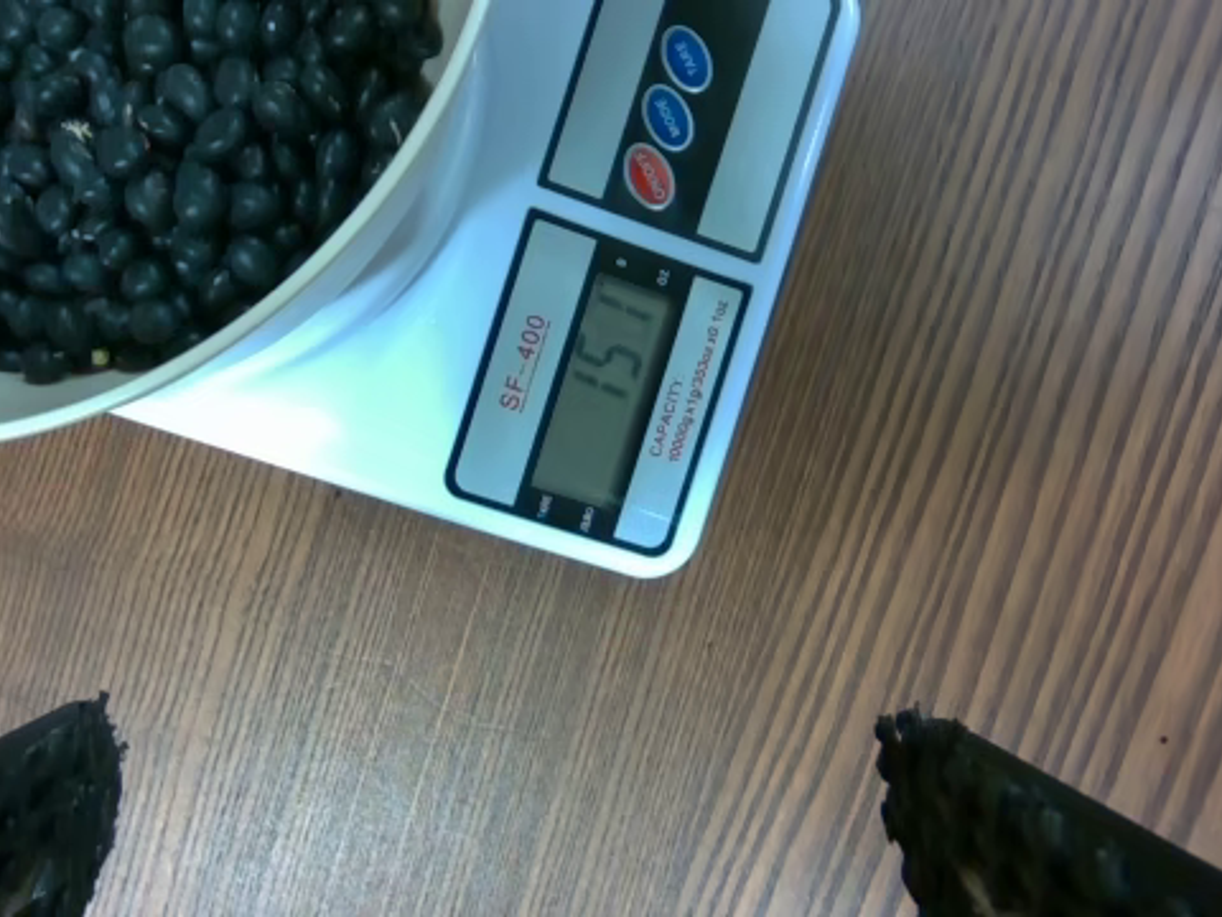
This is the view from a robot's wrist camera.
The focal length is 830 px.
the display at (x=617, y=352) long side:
5.1 cm
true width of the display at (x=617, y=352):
2.0 cm
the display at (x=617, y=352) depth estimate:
19.1 cm
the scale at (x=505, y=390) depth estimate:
18.8 cm
